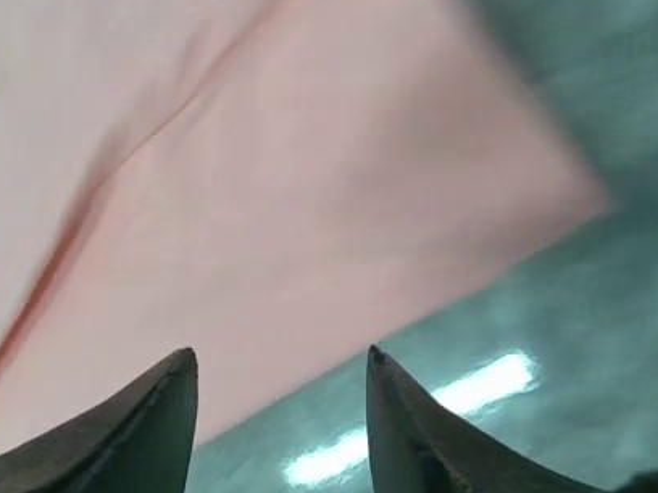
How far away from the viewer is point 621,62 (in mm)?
172

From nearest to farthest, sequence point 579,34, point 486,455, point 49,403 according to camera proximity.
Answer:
point 486,455
point 579,34
point 49,403

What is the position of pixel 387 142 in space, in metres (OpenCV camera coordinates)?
(0.018, -0.032, 0.200)

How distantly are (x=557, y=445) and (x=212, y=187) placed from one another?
0.473 ft

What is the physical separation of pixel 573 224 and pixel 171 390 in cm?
12.4

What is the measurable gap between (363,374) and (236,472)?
7.5 centimetres

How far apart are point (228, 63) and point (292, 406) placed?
0.407ft

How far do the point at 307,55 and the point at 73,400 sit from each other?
185 millimetres

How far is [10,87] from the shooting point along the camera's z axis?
25.6 cm

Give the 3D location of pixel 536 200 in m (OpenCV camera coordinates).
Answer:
(0.060, -0.013, 0.187)

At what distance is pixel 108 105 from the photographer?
0.780 feet

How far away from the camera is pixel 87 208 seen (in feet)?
0.827

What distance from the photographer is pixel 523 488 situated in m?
0.070

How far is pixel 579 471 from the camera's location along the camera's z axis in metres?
0.196

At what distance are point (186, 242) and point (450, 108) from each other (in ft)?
0.353

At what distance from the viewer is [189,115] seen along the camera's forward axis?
0.740 ft

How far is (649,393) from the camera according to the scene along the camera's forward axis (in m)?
0.184

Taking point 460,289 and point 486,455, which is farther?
point 460,289

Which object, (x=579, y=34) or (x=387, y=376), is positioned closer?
(x=387, y=376)

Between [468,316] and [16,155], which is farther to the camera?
[16,155]

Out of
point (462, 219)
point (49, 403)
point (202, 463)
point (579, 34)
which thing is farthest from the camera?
point (49, 403)

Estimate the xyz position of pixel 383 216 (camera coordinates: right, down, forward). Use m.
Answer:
(0.017, -0.009, 0.205)

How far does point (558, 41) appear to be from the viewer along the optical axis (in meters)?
0.177
